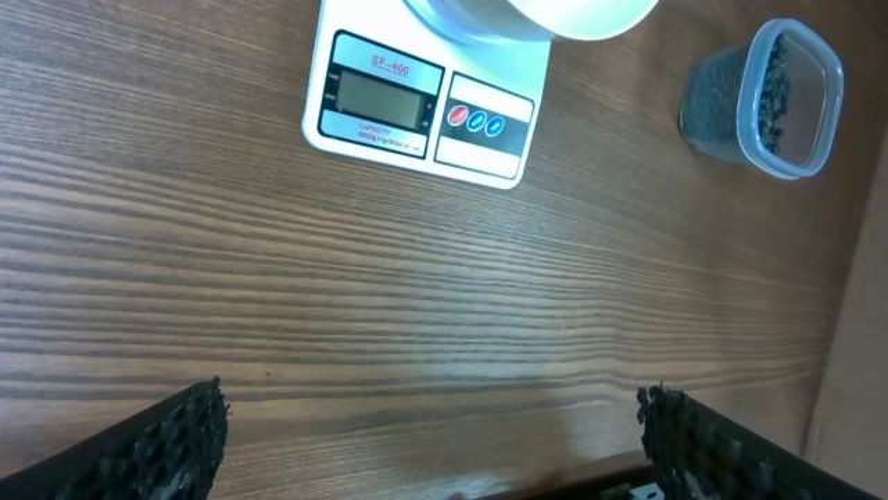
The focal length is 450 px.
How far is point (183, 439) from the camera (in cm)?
8.0
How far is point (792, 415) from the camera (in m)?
0.69
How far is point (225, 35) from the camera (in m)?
0.23
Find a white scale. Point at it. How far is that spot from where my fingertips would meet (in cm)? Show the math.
Where the fingertips would meet: pixel (440, 410), depth ≈ 9.5 cm
White scale: pixel (423, 99), depth ≈ 26.4 cm
Forward = object depth - fingertip depth = 26.4 - 9.5 = 16.9 cm
Right of the fingertips ≈ -1.1 cm
Down from the fingertips ≈ -12.3 cm
Straight-line distance = sqrt(forward^2 + right^2 + down^2) = sqrt(16.9^2 + (-1.1)^2 + (-12.3)^2) = 20.9 cm
